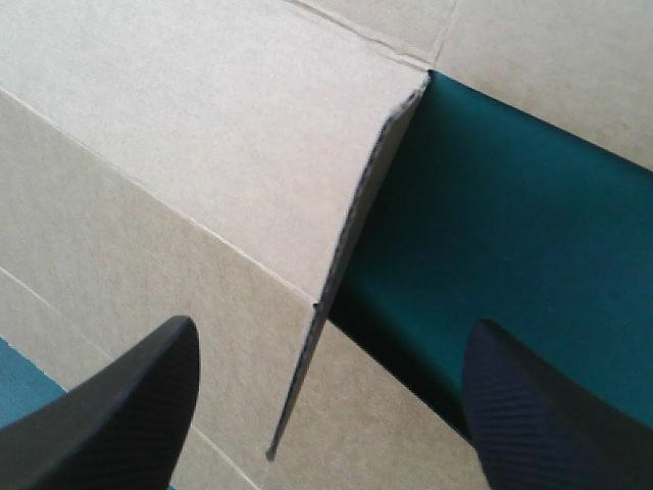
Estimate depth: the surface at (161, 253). About 27.5 cm.
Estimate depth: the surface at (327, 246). About 20.7 cm.
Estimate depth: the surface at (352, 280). About 21.5 cm.
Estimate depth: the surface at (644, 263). About 15.0 cm.
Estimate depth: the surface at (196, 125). About 22.6 cm.
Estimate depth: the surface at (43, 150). About 30.9 cm.
